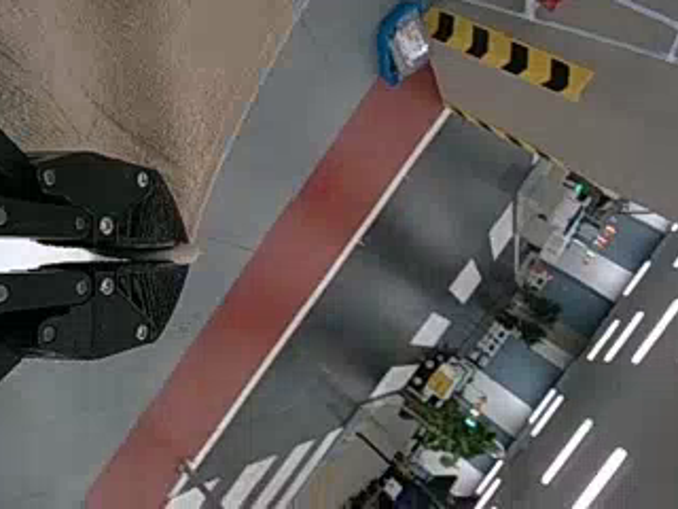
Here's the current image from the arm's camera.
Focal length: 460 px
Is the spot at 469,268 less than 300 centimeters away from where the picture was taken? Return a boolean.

False

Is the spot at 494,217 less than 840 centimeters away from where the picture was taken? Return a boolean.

True

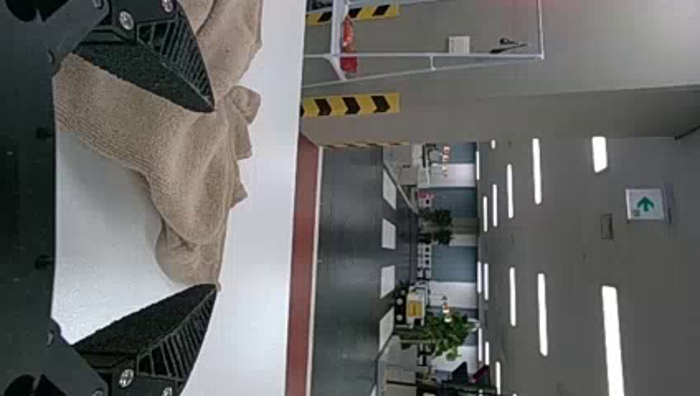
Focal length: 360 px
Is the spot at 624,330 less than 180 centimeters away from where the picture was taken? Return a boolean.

False

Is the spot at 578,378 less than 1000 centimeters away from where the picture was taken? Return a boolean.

True

